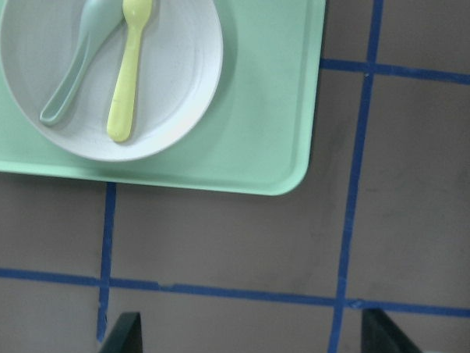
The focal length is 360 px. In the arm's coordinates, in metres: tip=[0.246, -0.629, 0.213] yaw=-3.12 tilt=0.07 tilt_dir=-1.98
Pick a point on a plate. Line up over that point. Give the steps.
Plate: pixel (182, 70)
Where the gripper would land: (229, 237)
Offset right in the image ≈ -0.042 m
Offset up in the image ≈ 0.166 m
Image right, in the arm's axes = (cos(yaw), sin(yaw)) = (cos(-3.12), sin(-3.12)) = (-1.000, -0.022)
Image up, in the arm's axes = (-sin(yaw), cos(yaw)) = (0.022, -1.000)
Move = offset right × image right + offset up × image up = -0.042 × (-1.000, -0.022) + 0.166 × (0.022, -1.000) = (0.046, -0.165) m
Target = tip + move = (0.246, -0.629) + (0.046, -0.165) = (0.292, -0.794) m
Length of the move = √(0.046² + (-0.165)²) = 0.171 m
Lined up to begin with (within 0.02 m)? 0.171 ≥ 0.02, so no
